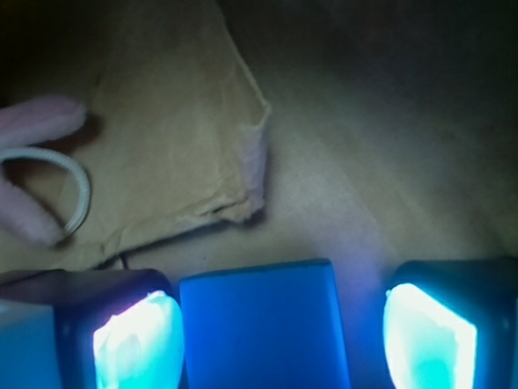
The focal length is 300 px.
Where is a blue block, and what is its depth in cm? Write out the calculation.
Pixel: (264, 332)
Opposite edges: (185, 344), (340, 326)
Apparent span = sqrt((340 - 185)^2 + (344 - 326)^2) = 156 px
True span ≈ 3.0 cm
Depth = focal length * true span / apparent span = 300 * 3.0 / 156 = 5.8 cm
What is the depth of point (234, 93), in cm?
7.3
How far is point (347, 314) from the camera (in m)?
0.067
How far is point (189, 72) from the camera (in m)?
0.078
